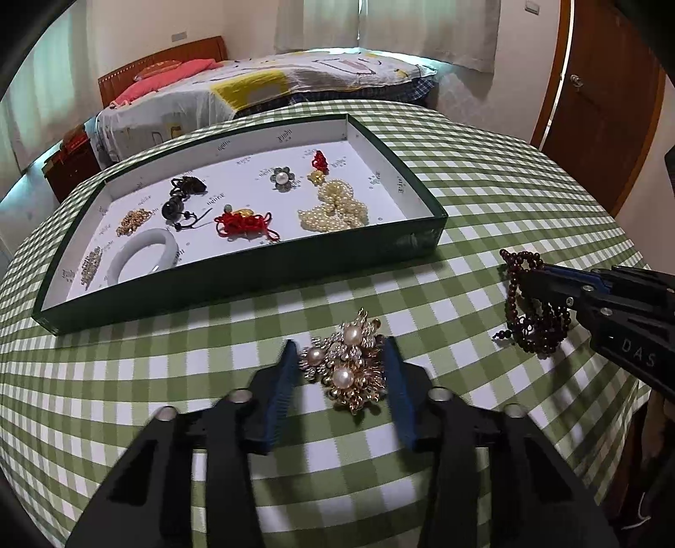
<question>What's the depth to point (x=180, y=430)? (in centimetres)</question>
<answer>It's roughly 6.0 cm from the lens.</answer>
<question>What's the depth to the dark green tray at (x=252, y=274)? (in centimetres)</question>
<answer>It's roughly 13.6 cm from the lens.</answer>
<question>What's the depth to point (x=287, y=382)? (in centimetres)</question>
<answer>It's roughly 9.7 cm from the lens.</answer>
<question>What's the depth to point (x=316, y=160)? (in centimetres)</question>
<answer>It's roughly 23.5 cm from the lens.</answer>
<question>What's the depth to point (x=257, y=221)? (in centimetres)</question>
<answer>It's roughly 17.5 cm from the lens.</answer>
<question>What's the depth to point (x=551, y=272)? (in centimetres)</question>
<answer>It's roughly 11.9 cm from the lens.</answer>
